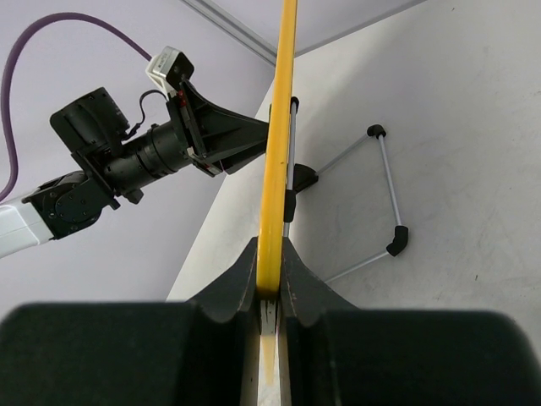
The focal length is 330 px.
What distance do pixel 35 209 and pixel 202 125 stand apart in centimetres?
20.9

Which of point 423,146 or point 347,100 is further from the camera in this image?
point 347,100

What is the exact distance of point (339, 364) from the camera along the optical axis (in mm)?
30

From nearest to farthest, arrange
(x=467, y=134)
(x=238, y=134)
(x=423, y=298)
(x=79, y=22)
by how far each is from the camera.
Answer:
(x=423, y=298)
(x=467, y=134)
(x=238, y=134)
(x=79, y=22)

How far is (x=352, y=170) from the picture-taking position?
361mm

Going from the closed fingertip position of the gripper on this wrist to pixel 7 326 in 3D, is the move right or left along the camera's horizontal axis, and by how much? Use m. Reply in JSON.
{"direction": "left", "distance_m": 0.025}

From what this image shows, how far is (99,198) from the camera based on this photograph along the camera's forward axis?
1.252ft

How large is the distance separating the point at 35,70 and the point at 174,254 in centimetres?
46.6

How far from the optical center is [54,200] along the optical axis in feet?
1.21

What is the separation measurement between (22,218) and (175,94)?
0.721 ft

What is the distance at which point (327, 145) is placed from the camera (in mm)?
430

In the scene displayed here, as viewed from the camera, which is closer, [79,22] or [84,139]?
[84,139]

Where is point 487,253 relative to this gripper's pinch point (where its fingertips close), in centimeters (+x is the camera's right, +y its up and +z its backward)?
(13.9, -1.2, -5.9)

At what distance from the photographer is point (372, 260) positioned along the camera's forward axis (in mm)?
284

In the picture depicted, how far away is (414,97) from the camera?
326 mm

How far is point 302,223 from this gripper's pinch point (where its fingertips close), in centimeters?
25.6

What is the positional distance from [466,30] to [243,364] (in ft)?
1.20

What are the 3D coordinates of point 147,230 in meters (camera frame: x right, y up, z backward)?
(-0.289, -0.053, -0.766)

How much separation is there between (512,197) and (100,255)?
2.504 feet

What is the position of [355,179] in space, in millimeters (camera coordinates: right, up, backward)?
(90, 30, -352)

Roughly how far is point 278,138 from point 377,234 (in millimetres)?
212

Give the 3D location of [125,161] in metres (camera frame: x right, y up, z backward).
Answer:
(-0.171, 0.054, -0.384)

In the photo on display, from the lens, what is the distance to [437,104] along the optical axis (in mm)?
298

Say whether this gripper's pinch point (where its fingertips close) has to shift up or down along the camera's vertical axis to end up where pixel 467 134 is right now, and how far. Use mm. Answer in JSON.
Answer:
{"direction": "up", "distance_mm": 74}

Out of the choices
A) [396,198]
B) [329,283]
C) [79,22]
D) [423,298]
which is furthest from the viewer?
[79,22]

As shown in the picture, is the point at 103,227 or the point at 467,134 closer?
the point at 467,134

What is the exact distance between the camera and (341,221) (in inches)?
13.49
